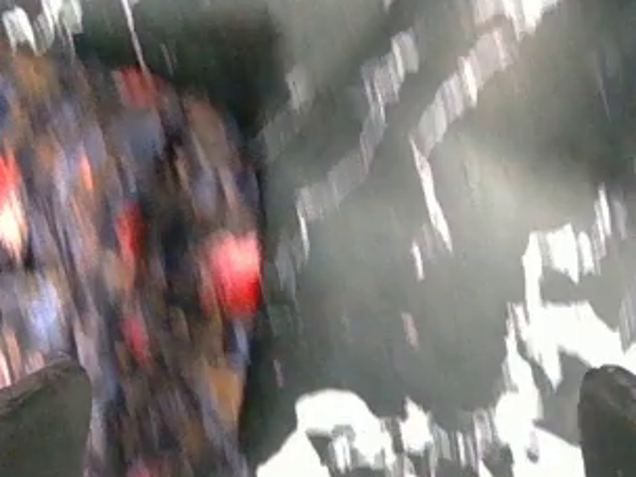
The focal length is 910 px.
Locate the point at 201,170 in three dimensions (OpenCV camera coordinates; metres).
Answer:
(-0.024, -0.014, 0.193)

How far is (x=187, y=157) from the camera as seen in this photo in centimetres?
18.9

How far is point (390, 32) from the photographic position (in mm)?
174

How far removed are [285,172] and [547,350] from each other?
0.068 meters

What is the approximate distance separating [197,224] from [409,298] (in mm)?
49

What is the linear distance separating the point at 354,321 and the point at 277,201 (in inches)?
1.29

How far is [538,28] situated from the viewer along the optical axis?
0.163 metres

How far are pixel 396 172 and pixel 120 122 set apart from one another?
5.6 cm

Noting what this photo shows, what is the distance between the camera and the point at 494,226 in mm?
184

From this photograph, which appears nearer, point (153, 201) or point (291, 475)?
point (153, 201)

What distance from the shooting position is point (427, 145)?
0.595 ft

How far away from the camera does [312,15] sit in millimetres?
178

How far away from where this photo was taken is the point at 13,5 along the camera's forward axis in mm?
203

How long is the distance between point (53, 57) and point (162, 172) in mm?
45

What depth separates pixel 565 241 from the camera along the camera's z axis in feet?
0.590

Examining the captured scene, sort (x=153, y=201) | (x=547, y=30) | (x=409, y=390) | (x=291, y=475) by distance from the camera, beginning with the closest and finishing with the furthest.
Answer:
(x=547, y=30)
(x=153, y=201)
(x=409, y=390)
(x=291, y=475)

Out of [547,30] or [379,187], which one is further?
[379,187]

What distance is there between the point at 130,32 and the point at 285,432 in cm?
10.5

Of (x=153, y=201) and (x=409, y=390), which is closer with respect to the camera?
(x=153, y=201)

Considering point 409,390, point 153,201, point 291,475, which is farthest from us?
point 291,475

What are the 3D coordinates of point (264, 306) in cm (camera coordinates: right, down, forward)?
(-1.2, 1.6, 21.6)

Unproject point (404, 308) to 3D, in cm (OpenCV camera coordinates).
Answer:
(2.0, 1.6, 20.2)

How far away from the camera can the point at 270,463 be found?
24.0 centimetres
